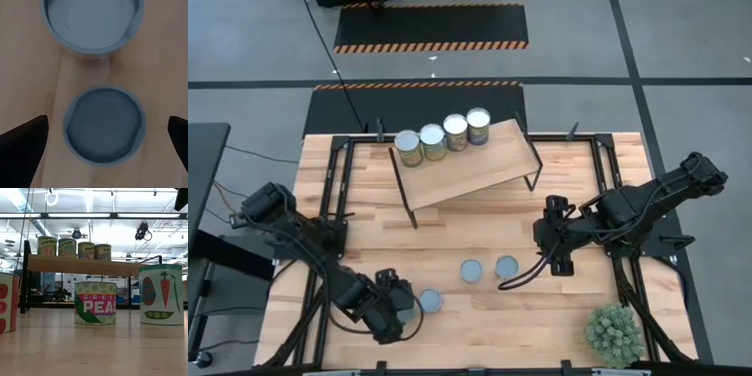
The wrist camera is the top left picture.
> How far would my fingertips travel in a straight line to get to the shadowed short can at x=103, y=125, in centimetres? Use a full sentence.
The straight-line distance between the gripper tips and the shadowed short can at x=103, y=125 is 3.6 centimetres.
